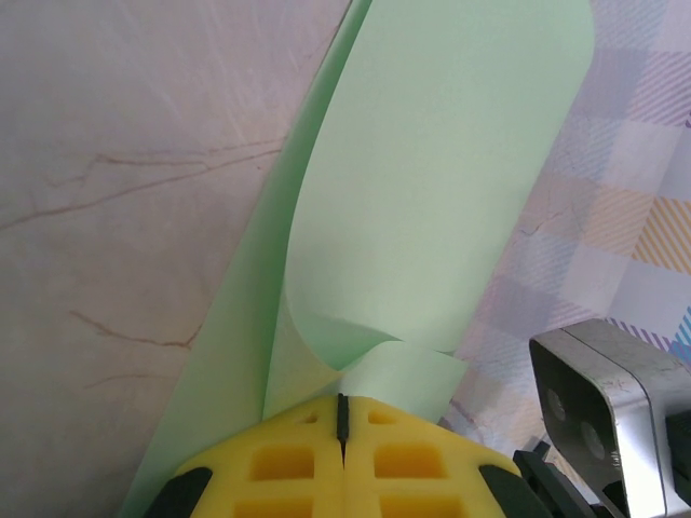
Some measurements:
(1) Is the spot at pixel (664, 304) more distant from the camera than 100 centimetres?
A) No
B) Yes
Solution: A
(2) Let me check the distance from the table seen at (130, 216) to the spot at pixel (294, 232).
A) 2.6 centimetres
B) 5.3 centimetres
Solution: A
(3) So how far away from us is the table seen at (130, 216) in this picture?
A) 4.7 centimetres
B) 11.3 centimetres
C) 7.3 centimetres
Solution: A
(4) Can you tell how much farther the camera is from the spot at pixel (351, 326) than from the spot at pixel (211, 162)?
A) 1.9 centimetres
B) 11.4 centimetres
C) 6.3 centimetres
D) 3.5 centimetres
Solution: D
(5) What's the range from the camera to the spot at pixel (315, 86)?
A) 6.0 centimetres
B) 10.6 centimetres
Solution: A
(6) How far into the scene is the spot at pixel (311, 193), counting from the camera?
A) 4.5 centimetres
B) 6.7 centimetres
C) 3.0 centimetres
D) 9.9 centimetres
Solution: B
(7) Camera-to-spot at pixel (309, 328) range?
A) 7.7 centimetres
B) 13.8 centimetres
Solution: A
